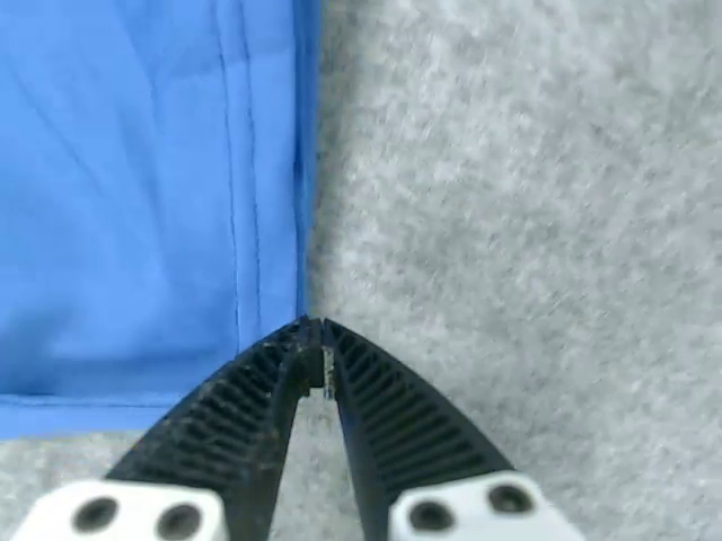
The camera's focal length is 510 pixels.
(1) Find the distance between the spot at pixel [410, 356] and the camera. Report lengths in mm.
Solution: ~171mm
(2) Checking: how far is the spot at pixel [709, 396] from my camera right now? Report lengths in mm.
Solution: ~194mm
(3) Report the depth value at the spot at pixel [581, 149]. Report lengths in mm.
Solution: ~160mm
